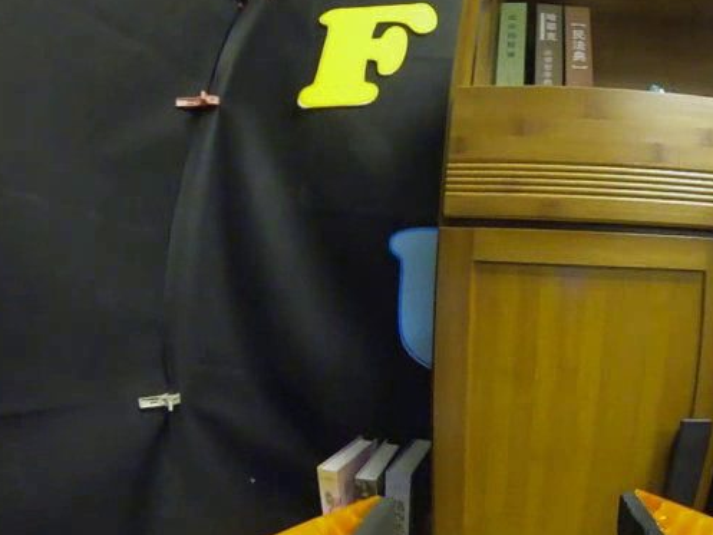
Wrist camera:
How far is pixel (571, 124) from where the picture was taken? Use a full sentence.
The z-distance from the camera to pixel (571, 124) is 37.5 centimetres.
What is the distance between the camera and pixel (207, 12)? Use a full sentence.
The distance from the camera to pixel (207, 12) is 96.9 centimetres.
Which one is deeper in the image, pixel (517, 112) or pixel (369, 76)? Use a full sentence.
Of pixel (369, 76) and pixel (517, 112), the more distant from the viewpoint is pixel (369, 76).
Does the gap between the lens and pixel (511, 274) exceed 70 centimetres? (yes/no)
No.
